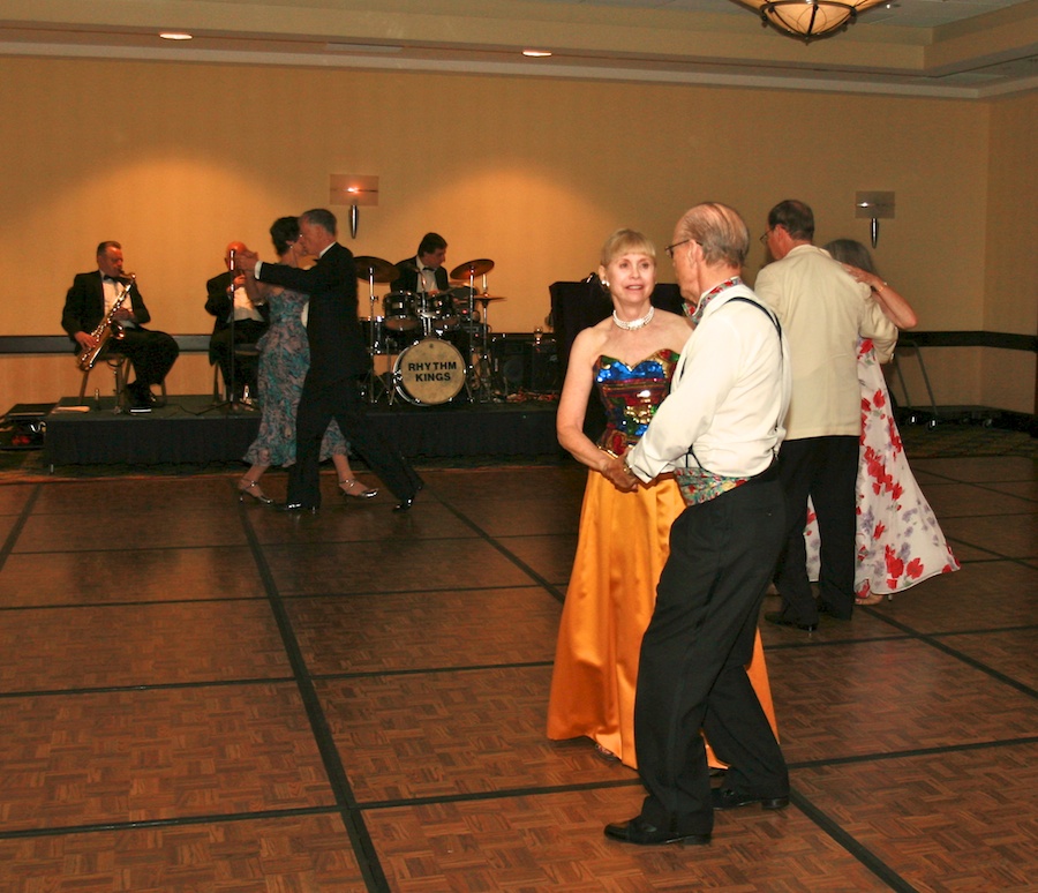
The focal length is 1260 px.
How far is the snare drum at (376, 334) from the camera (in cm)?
961.3
